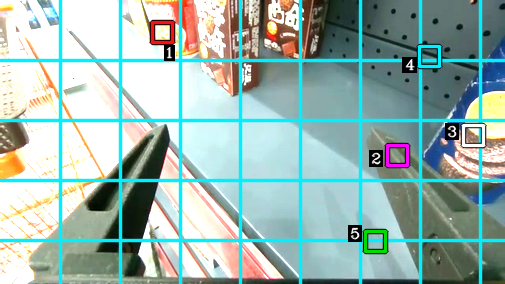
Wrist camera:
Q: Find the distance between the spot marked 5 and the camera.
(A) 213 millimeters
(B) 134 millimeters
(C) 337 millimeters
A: A
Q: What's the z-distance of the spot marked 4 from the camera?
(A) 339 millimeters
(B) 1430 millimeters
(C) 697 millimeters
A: A
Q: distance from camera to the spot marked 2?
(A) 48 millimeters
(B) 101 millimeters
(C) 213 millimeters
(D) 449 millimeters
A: B
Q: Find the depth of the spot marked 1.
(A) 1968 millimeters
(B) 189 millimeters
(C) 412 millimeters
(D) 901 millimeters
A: C
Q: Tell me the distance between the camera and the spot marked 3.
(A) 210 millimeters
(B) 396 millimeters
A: A
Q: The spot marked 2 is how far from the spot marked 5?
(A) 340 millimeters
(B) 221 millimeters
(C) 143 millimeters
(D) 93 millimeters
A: C
